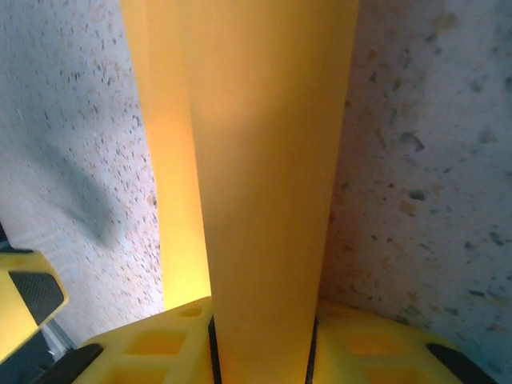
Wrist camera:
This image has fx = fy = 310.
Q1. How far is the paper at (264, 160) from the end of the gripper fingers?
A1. About 2.2 inches.

